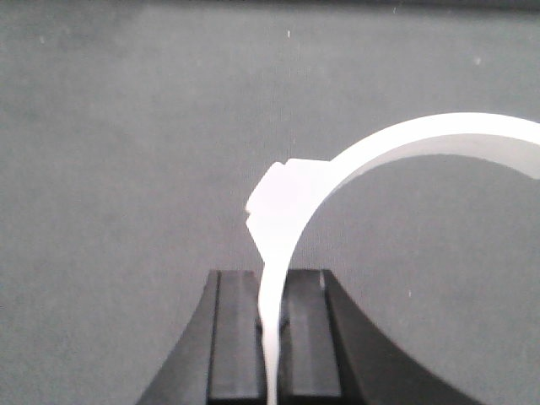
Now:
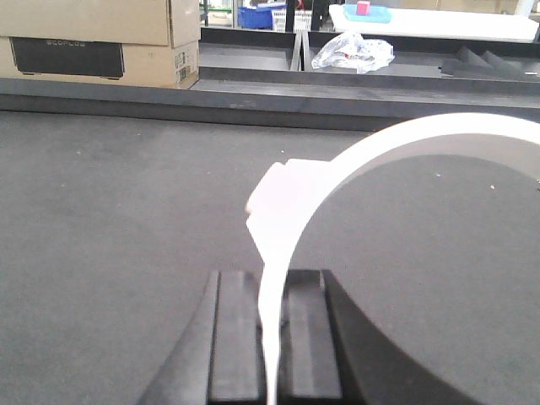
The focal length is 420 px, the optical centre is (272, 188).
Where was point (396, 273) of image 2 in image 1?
[426, 186]
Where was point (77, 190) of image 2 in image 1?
[41, 88]
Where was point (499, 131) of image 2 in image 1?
moved
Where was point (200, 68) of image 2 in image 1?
out of view
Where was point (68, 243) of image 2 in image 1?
[34, 155]
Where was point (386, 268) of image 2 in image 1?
[414, 180]
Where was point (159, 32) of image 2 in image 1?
out of view
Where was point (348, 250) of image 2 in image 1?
hidden
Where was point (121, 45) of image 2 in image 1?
out of view
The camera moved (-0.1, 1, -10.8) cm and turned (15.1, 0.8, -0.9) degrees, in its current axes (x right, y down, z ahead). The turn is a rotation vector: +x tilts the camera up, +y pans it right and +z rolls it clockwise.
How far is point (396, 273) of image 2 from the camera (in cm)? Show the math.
Same point in image 1: (426, 186)
Lens distortion: small
Corrected for the turn = (426, 186) rotated by (-15.1, -0.8, 0.9) degrees = (424, 301)
Shift in x = 424 - 396 = 28 px
Pixels from centre = 424 - 272 = 152 px
Depth = (focal length × move right - pixels from centre × move ahead) / shift = (420 × (-0.1) - 152 × (-10.8)) / 28 = (-42 - (-1641.6)) / 28 = 1599.6 / 28 = 57.1 cm
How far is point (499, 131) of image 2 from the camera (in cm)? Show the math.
Same point in image 1: it moved, so can't triangulate
Estimated depth ≈ 14.1 cm
